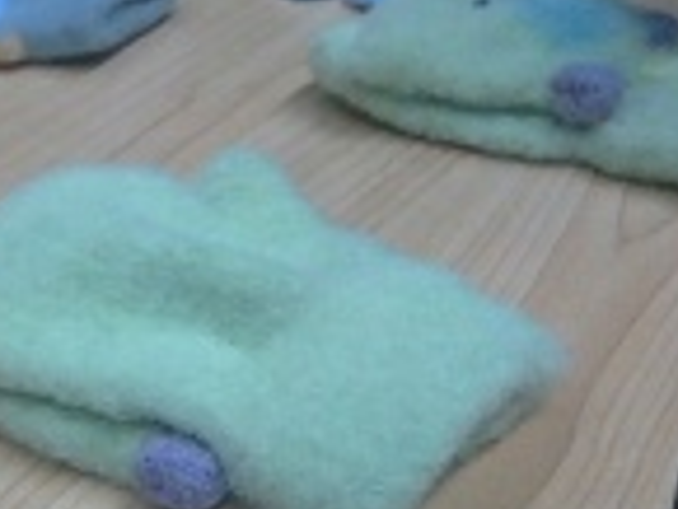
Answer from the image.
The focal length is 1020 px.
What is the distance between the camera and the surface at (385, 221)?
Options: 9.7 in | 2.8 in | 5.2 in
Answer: 9.7 in
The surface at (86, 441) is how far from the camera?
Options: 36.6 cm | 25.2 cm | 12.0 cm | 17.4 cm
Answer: 17.4 cm
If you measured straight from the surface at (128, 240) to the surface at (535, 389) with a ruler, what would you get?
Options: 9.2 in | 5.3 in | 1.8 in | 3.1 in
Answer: 3.1 in
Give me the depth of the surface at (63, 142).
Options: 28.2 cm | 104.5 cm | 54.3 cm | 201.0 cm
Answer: 28.2 cm
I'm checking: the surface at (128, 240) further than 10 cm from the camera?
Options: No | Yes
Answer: Yes
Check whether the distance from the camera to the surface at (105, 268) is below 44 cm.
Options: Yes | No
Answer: Yes
